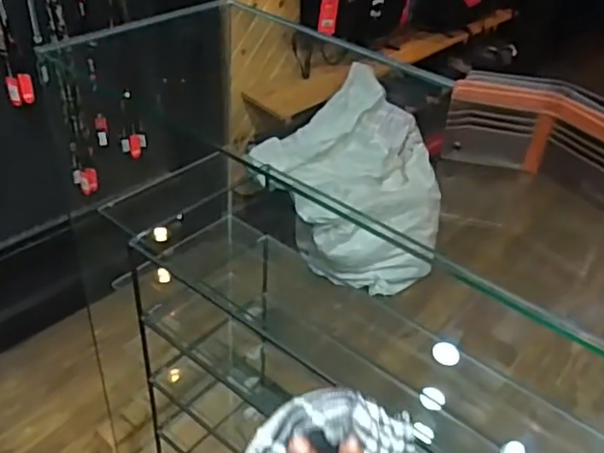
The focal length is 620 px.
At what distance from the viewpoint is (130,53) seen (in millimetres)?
1664

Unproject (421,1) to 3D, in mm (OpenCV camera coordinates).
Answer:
(462, -868, 2361)

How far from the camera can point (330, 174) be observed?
2.08 metres

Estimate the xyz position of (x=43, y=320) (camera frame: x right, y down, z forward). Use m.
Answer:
(-0.751, 0.272, 1.834)

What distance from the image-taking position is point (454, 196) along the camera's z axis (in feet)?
7.24

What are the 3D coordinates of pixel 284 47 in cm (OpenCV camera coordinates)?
(-6.0, -61.3, 212.0)

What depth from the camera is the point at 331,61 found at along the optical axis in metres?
2.20

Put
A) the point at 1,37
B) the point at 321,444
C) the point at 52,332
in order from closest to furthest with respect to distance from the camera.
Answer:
1. the point at 321,444
2. the point at 1,37
3. the point at 52,332

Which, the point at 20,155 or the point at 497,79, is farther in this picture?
the point at 20,155

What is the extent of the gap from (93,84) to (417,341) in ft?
3.72

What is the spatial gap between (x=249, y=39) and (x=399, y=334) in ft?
3.40

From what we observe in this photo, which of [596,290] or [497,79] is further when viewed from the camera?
[596,290]

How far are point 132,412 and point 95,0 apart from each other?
1.01m

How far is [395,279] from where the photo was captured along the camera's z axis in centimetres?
218.6

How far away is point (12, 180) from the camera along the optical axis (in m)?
1.61

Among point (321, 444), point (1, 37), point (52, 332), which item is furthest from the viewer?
point (52, 332)

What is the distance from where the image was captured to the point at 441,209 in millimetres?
2256

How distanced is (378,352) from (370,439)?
1354mm

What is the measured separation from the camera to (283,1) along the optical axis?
2037 mm

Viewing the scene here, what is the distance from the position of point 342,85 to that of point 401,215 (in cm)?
49.7

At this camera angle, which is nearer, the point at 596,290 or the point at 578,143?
the point at 578,143

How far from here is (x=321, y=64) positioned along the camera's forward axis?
2.18 meters

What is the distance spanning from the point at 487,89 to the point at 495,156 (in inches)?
3.19
